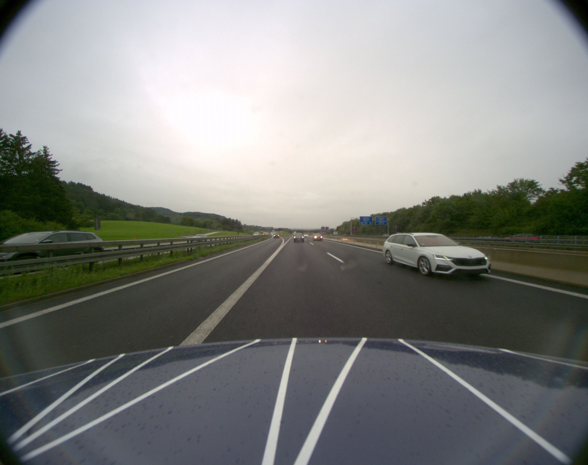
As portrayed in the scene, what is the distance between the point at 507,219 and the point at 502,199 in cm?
898

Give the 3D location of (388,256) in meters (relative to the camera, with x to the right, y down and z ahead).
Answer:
(4.36, 1.02, 9.64)

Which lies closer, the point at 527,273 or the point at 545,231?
the point at 527,273

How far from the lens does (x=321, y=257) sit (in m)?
13.6

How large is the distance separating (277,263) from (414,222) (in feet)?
266

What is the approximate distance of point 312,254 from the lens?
15772 mm

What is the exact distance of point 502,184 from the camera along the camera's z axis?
50.3 metres

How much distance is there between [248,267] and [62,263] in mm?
6346

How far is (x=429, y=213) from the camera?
237ft

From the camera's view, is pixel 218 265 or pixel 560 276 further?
pixel 218 265

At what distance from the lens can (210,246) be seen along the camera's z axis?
19.1m

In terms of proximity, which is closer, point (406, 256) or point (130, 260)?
point (406, 256)

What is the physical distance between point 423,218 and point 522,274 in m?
78.2

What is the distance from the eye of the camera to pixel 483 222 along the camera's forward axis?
50090 millimetres

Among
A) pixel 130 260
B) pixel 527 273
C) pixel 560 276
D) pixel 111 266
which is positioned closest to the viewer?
pixel 560 276

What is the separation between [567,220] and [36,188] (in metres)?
88.8

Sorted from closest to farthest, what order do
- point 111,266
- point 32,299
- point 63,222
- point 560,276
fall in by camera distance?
point 32,299
point 560,276
point 111,266
point 63,222

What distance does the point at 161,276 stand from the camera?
8.53 metres

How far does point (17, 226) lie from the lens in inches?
708

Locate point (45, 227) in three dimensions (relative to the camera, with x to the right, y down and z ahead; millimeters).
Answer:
(-24333, -668, 20115)

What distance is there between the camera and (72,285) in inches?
248

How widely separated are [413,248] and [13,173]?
61.8 m

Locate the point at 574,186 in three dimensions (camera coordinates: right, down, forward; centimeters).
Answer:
(5113, -883, 3777)
